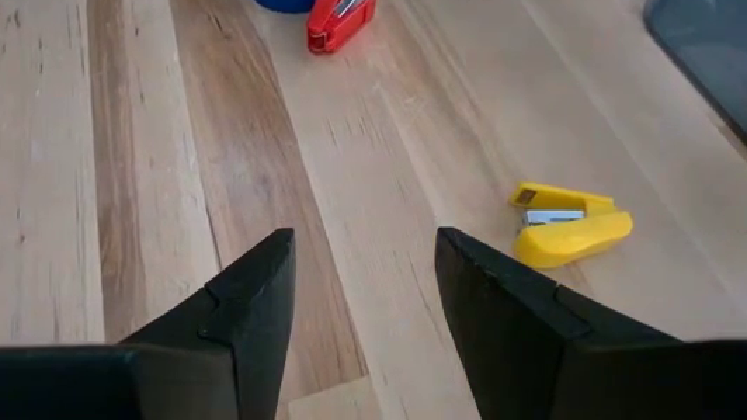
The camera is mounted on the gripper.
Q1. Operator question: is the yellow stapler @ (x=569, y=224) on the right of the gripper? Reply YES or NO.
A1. YES

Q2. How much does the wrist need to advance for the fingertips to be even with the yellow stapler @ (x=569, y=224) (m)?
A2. 0.047

